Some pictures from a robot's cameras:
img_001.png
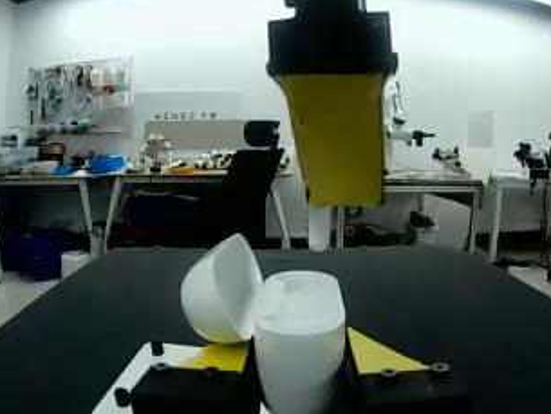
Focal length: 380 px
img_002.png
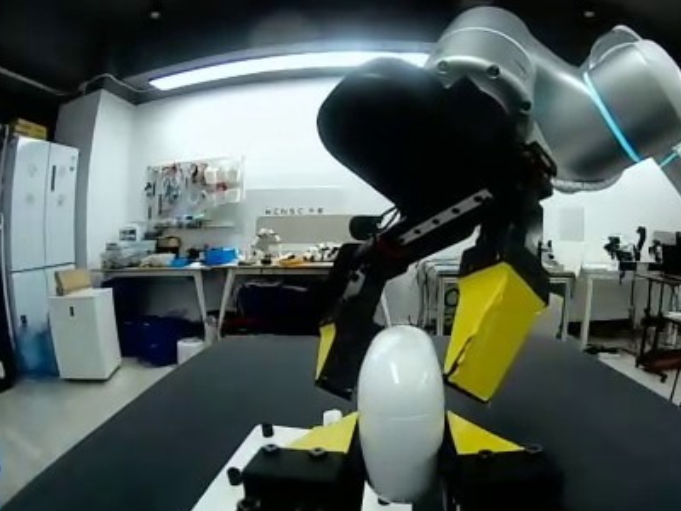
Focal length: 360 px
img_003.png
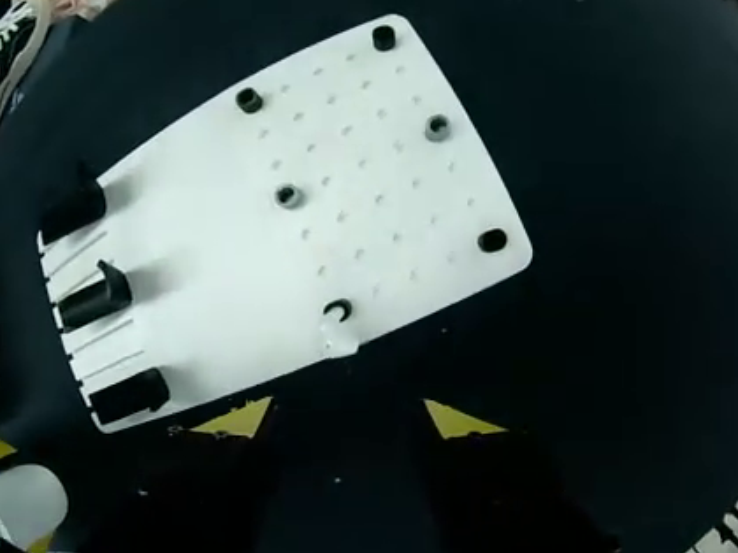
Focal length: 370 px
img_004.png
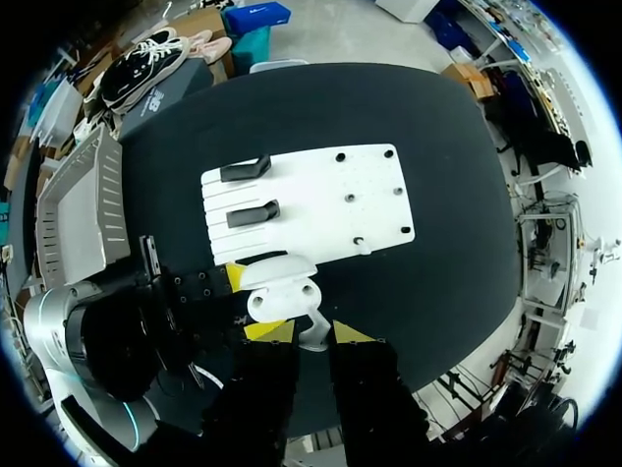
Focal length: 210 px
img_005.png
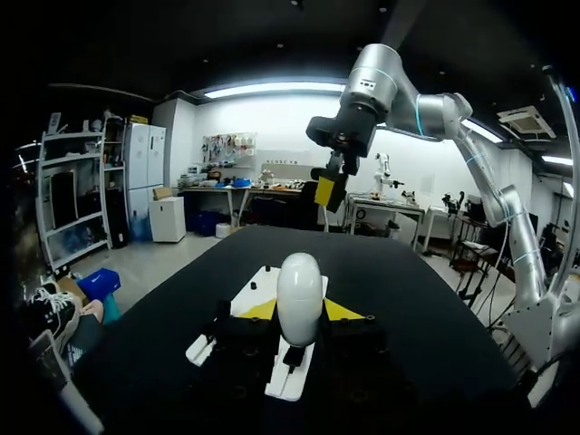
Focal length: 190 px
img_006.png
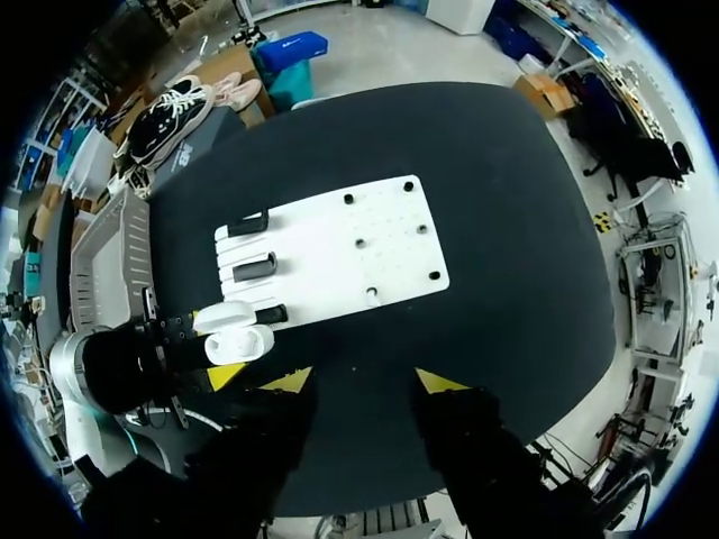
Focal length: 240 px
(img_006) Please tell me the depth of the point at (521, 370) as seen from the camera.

That's 1.0ft.

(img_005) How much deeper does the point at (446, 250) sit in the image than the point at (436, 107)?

Looks like 8.6ft.

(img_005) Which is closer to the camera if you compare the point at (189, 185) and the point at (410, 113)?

That would be the point at (410, 113).

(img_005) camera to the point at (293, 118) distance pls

The depth is 9.4ft.

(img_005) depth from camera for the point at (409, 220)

I'd estimate 9.5ft.

